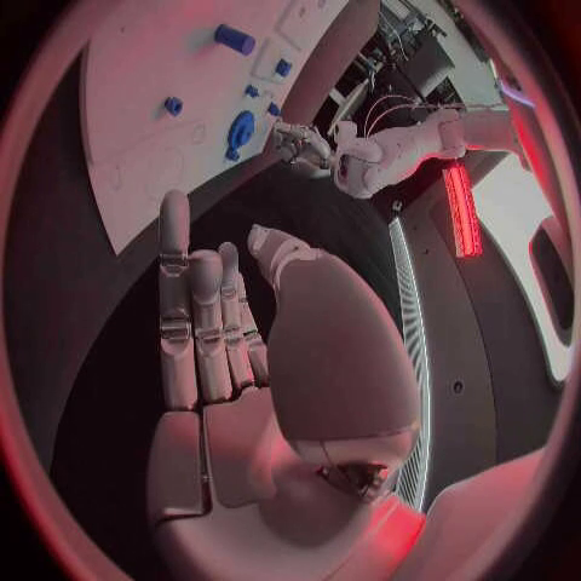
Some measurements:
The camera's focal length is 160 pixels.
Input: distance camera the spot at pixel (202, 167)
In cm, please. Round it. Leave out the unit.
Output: 22
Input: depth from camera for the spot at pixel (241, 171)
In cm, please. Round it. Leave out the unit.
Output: 38
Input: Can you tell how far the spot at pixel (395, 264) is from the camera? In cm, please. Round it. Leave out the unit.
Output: 200
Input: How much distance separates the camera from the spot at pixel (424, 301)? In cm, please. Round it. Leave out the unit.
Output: 142
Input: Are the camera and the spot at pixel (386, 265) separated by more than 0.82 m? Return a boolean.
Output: true
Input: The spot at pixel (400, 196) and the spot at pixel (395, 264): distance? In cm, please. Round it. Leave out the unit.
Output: 109
